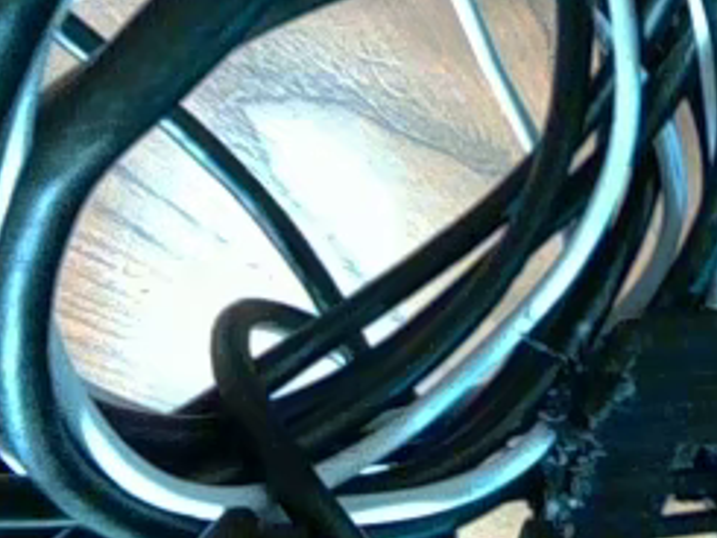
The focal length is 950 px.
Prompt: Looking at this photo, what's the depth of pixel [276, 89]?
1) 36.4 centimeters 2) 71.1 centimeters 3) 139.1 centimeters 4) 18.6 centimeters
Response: 4

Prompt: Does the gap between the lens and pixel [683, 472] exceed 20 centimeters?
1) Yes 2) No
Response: 2

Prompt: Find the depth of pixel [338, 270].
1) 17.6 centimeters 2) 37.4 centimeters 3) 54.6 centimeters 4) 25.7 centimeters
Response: 4

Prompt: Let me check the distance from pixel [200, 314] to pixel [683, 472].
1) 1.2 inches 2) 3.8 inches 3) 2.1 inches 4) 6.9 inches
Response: 4

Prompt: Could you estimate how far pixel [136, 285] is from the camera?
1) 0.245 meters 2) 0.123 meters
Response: 1

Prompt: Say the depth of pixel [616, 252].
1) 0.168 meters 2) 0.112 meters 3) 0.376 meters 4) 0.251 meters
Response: 2

